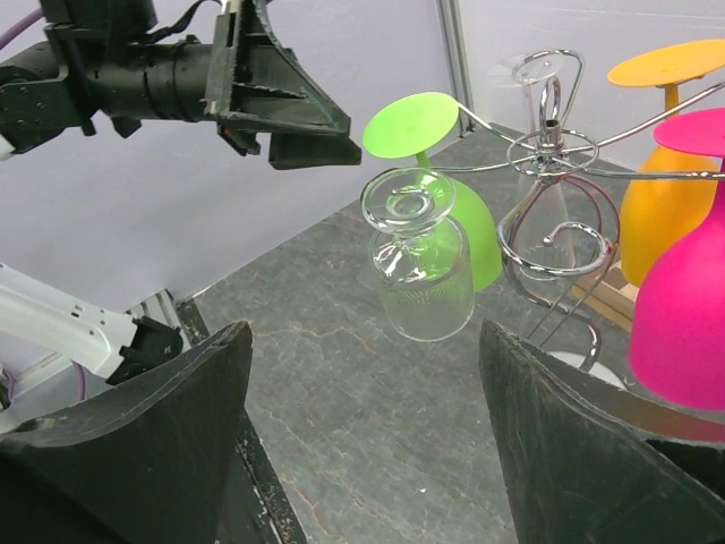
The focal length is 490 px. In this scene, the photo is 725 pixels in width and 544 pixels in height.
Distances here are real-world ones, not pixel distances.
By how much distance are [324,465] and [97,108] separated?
42.1 centimetres

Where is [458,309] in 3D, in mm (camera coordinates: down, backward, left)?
(26, -337, -66)

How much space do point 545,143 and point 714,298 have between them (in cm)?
13.2

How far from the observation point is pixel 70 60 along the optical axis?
358 mm

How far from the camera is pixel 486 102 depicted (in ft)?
3.326

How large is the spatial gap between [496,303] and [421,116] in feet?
1.192

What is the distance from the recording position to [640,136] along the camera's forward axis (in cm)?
75.4

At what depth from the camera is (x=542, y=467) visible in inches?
3.75

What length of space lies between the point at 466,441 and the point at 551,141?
347mm

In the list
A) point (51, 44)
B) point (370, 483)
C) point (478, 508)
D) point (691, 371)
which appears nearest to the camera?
point (691, 371)

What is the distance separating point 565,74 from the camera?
808mm

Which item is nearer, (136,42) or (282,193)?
(136,42)

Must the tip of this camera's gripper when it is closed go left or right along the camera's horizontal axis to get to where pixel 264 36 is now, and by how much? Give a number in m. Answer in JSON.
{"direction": "left", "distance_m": 0.066}

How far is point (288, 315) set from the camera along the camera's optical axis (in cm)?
76.3

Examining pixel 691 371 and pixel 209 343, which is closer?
pixel 209 343

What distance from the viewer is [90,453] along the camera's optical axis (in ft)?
0.208

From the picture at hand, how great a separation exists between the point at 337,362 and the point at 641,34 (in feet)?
2.025

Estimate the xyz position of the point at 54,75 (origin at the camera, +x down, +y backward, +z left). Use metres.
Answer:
(-0.148, -0.368, 0.231)

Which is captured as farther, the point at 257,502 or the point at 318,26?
the point at 318,26

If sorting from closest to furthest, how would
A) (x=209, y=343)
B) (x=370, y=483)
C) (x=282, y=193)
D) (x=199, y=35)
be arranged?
(x=209, y=343), (x=370, y=483), (x=199, y=35), (x=282, y=193)

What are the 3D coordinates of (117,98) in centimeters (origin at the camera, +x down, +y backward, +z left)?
(-13.2, -37.2, 18.6)

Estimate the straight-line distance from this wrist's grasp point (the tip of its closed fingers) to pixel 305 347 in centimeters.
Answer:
56.4

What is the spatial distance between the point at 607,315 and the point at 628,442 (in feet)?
1.930

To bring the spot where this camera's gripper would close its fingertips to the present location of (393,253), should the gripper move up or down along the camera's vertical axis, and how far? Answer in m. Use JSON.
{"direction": "up", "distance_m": 0.030}

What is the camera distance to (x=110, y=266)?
2.776 feet

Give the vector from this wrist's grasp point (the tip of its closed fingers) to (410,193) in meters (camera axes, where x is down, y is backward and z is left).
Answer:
(-0.065, -0.148, -0.029)

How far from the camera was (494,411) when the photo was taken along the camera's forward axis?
0.131 m
